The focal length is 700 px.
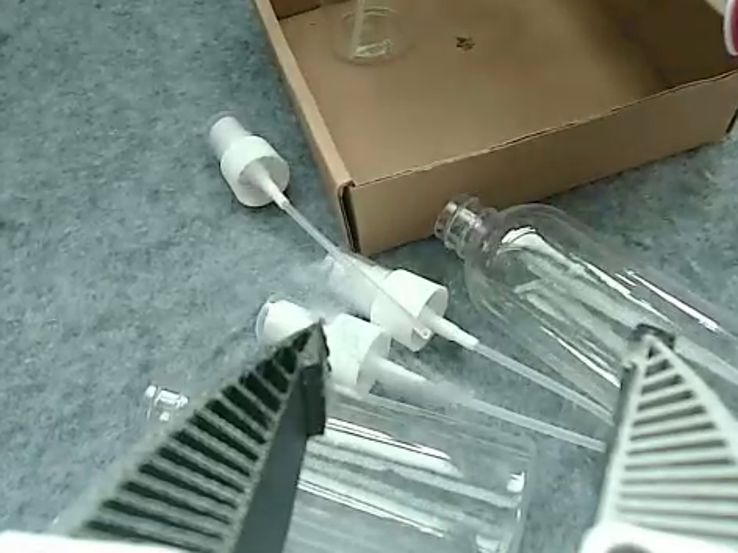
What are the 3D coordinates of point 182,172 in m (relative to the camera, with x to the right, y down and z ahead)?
(-0.078, -0.043, 0.290)

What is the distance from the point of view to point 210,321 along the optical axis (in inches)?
9.84

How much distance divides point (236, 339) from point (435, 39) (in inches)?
6.51

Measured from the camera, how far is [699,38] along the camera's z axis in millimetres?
260

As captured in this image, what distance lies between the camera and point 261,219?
0.27 metres

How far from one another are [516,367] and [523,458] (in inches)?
1.14

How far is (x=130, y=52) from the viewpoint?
33.6 centimetres

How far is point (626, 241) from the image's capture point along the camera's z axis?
0.825 feet

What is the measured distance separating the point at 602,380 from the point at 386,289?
2.85 inches

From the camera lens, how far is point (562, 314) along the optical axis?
0.784 feet

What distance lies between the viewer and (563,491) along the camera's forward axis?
209 millimetres

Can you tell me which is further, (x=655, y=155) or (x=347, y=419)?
(x=655, y=155)

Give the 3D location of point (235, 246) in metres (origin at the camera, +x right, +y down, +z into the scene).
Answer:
(-0.051, -0.012, 0.267)

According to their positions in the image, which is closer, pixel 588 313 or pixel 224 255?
pixel 588 313

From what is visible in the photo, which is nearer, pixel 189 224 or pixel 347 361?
pixel 347 361

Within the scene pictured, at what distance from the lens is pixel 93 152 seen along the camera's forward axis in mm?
301

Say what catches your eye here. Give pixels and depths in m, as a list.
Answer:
- bench (32, 178): 0.296 m

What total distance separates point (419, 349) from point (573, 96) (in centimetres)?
12.9
